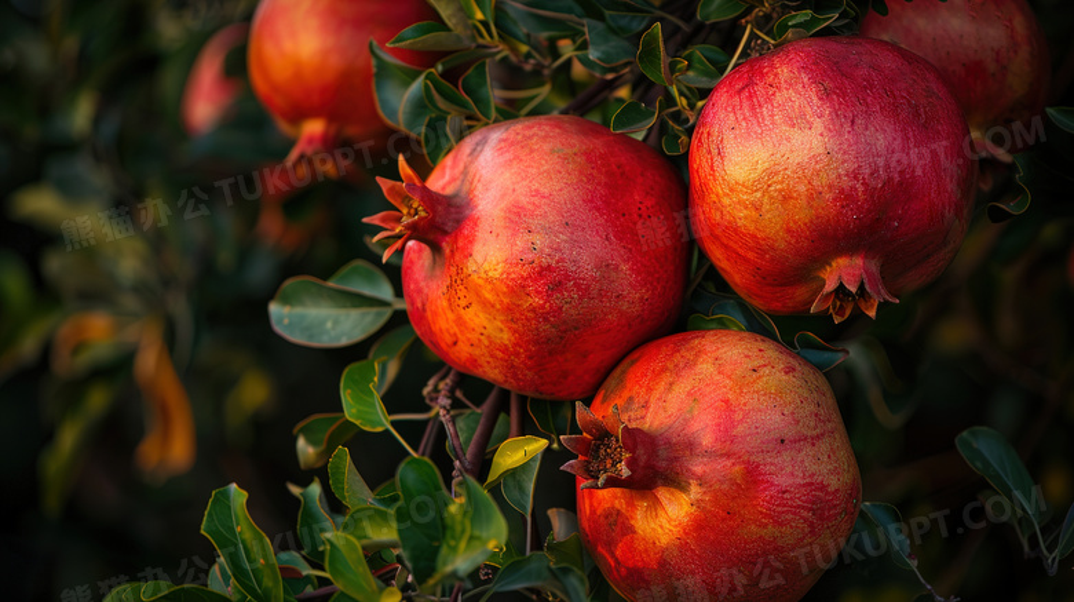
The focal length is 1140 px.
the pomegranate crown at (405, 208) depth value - 366 mm
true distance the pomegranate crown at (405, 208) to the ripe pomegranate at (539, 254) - 51 mm
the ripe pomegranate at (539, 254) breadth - 87 mm
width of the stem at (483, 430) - 5 mm
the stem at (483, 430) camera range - 394 mm
